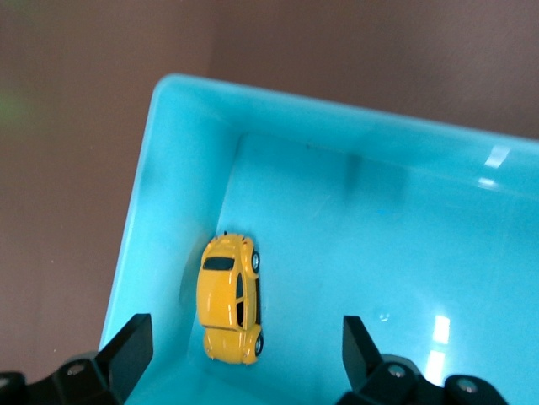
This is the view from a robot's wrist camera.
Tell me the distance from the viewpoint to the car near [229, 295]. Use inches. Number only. 9.8
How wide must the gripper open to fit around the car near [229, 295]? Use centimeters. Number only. 5.0
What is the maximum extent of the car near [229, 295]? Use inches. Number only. 4.1
